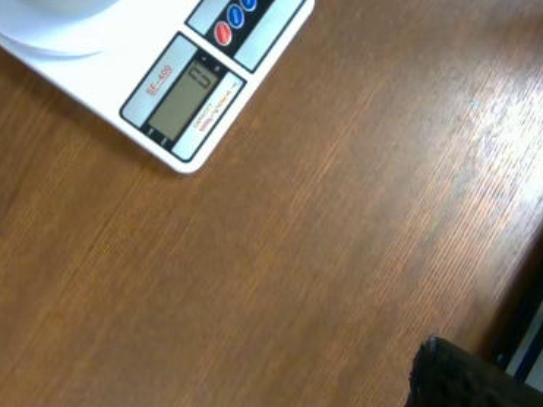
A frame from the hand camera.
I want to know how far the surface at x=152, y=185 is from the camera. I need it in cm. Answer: 31.0
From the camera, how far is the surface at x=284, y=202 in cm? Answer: 32.4
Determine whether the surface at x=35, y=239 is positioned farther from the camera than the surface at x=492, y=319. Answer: Nope.
